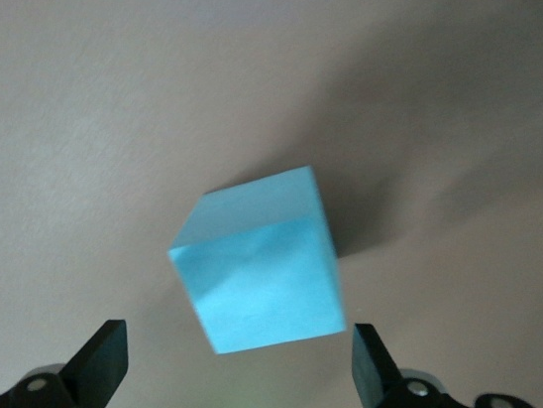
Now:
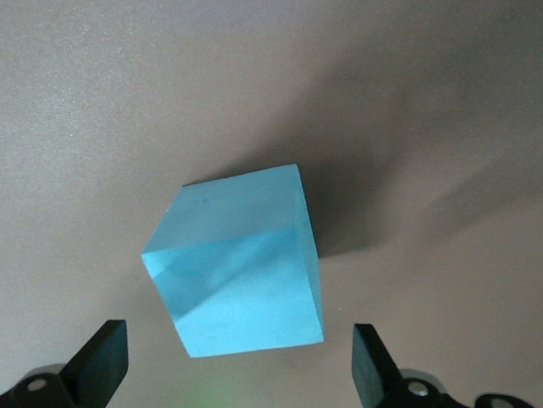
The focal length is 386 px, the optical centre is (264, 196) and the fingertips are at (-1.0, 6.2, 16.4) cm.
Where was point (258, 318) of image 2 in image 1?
[278, 310]
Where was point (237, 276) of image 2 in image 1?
[257, 268]
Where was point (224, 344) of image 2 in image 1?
[248, 338]
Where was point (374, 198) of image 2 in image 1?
[384, 194]
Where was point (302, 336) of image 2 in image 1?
[323, 325]
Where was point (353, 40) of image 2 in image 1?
[354, 44]
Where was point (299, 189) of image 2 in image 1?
[313, 185]
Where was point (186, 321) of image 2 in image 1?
[211, 315]
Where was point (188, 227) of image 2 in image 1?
[210, 226]
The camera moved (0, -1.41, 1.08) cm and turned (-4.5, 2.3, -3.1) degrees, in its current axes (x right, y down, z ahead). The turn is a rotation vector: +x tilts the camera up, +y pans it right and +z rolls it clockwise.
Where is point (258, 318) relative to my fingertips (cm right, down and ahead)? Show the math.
Same point in image 1: (278, 310)
Lens distortion: small
Without the rotation = (278, 310) rotated by (4.5, -2.3, 3.1) degrees = (257, 278)
Parallax in y = 278 - 318 = -40 px
Pixels from centre = 278 - 196 = 82 px
Depth = (focal length * move down - pixels from centre * move ahead) / parallax = (386 * (-1.41) - 82 * 1.08) / (-40) = (-544.26 - 88.56) / (-40) = -632.82 / (-40) = 15.8 cm
Right of the camera = (x - centre x) * depth / focal length = (258 - 264) * 15.8 / 386 = -0.2 cm
Down from the camera = (y - centre y) * depth / focal length = (318 - 196) * 15.8 / 386 = 5.0 cm
Offset = (right, down, depth) - fingertips = (-0.2, 5.0, 15.8) - (-1.0, 6.2, 16.4) = (0.8, -1.2, -0.6) cm
Would the fingertips close on that exact spot? maybe
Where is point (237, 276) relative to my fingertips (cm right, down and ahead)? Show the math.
Same point in image 1: (257, 268)
Lens distortion: small
Without the rotation = (257, 268) rotated by (4.5, -2.3, 3.1) degrees = (239, 236)
Parallax in y = 236 - 276 = -40 px
Pixels from centre = 236 - 196 = 40 px
Depth = (focal length * move down - pixels from centre * move ahead) / parallax = (386 * (-1.41) - 40 * 1.08) / (-40) = (-544.26 - 43.2) / (-40) = -587.46 / (-40) = 14.7 cm
Right of the camera = (x - centre x) * depth / focal length = (237 - 264) * 14.7 / 386 = -1.0 cm
Down from the camera = (y - centre y) * depth / focal length = (276 - 196) * 14.7 / 386 = 3.0 cm
Offset = (right, down, depth) - fingertips = (-1.0, 3.0, 14.7) - (-1.0, 6.2, 16.4) = (0.0, -3.2, -1.7) cm
Would the fingertips close on that exact spot? no
